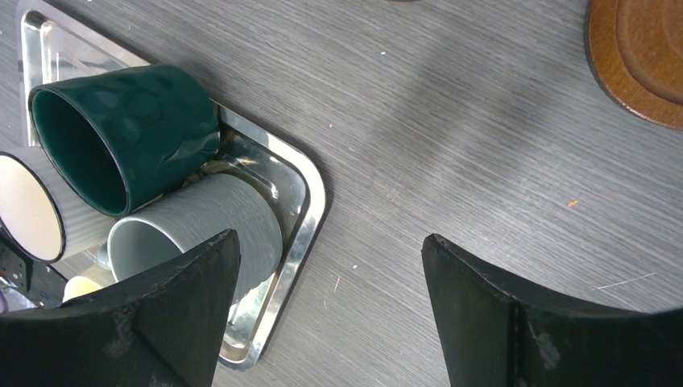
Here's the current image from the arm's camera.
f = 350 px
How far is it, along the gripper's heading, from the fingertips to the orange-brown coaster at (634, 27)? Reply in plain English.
0.074 meters.
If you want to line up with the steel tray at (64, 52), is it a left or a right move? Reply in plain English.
The answer is left.
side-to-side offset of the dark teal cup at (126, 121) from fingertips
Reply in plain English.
Should be 0.121 meters left.
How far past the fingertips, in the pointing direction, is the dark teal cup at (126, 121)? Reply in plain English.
Approx. 0.084 meters.
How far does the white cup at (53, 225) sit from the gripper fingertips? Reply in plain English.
It's 0.220 meters.
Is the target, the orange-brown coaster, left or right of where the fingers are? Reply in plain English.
Right, I think.
